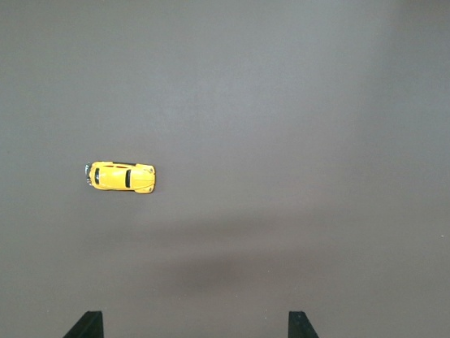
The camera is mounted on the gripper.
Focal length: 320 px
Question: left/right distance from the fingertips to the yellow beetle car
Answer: Left by 17 centimetres.

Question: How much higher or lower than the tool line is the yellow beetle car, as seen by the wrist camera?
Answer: Up by 7 centimetres.

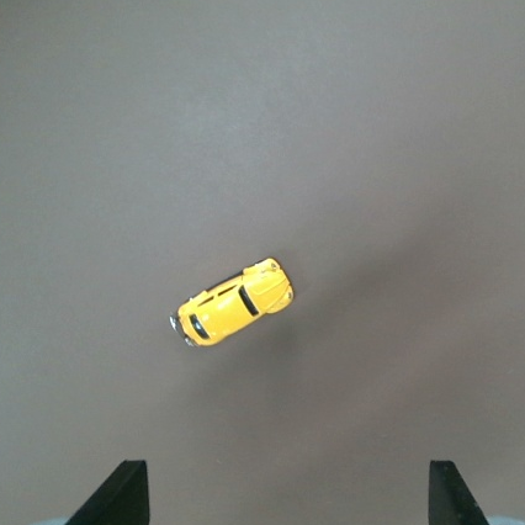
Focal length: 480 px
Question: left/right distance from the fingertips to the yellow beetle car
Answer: Left by 5 centimetres.

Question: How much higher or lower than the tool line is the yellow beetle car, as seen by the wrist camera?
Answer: Up by 4 centimetres.

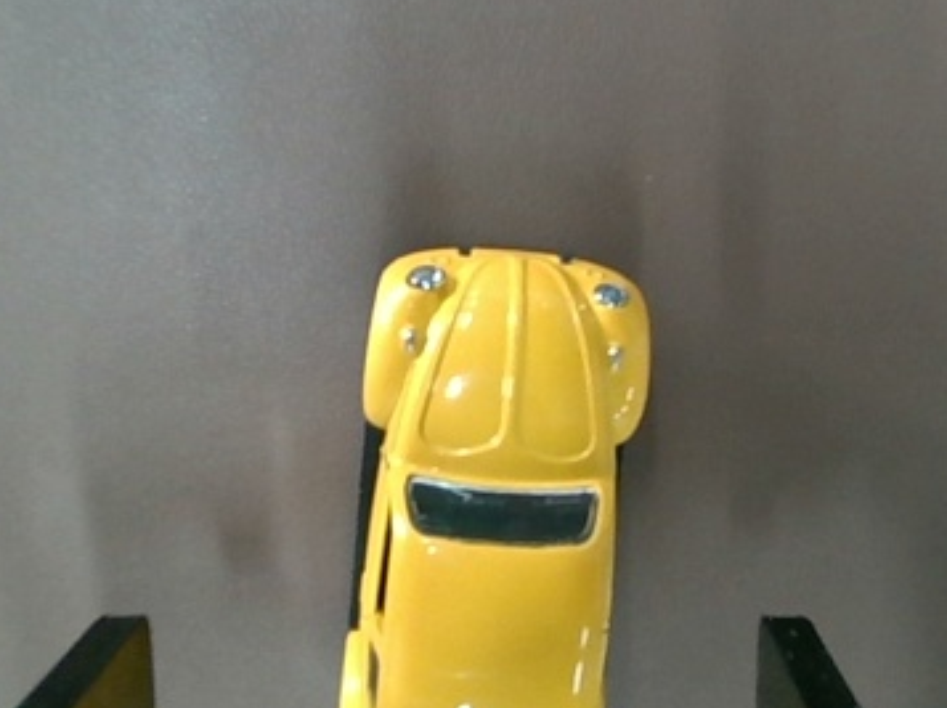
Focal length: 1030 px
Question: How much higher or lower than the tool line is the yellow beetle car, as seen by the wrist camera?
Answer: Up by 4 centimetres.

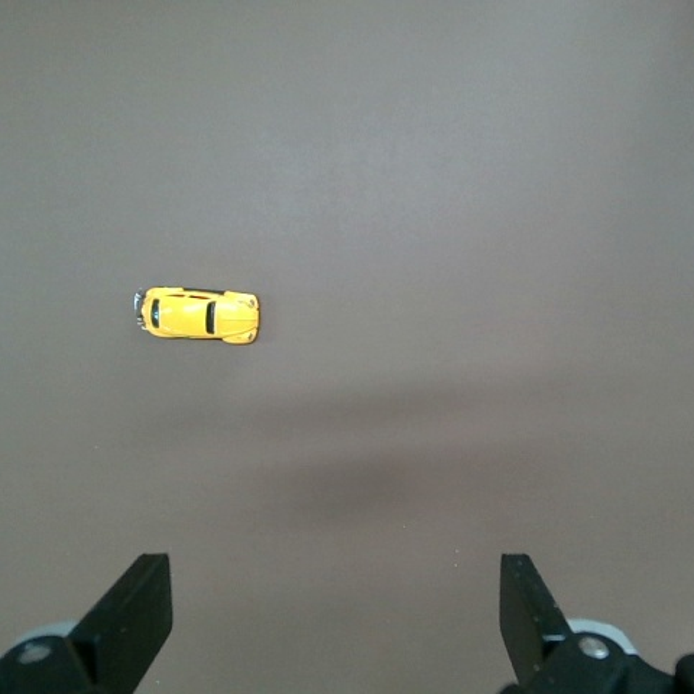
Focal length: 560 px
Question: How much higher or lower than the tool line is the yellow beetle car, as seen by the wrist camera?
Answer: Up by 7 centimetres.

